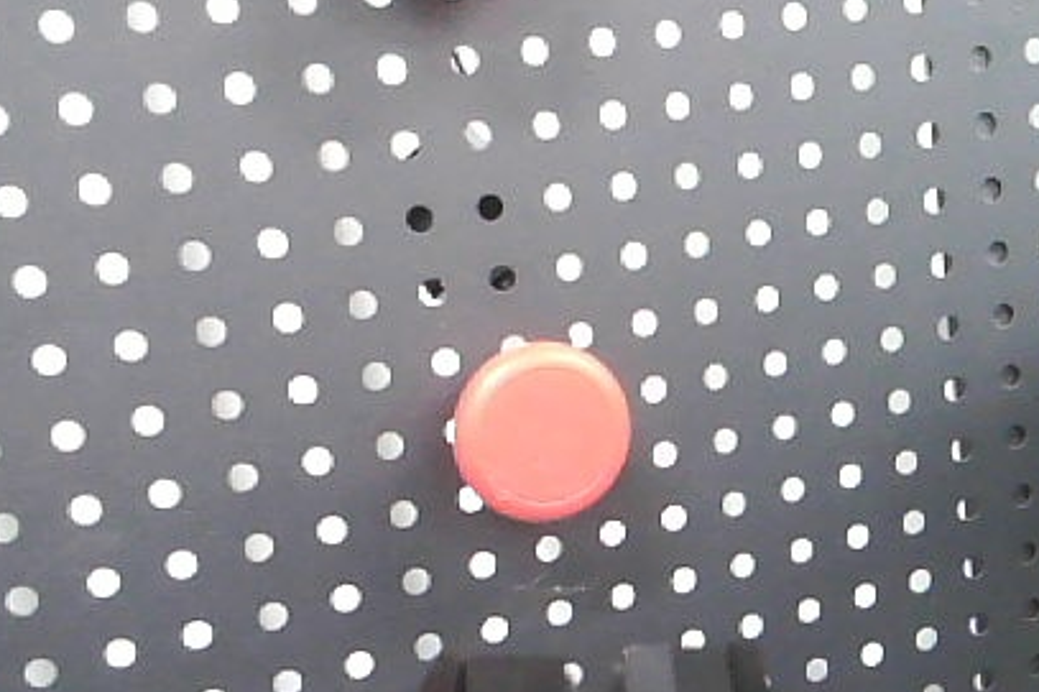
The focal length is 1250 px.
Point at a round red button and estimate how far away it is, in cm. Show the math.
Position in the image: (545, 417)
Edge pixels: (542, 343), (542, 519)
Size in pixels = 519 - 343 = 176 px
True size ≈ 3.8 cm
Depth = focal length · true size / size in pixels = 1250 · 3.8 / 176 = 27.0 cm
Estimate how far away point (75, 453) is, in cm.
26.0
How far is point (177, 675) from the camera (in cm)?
27.3
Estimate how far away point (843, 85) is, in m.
0.297
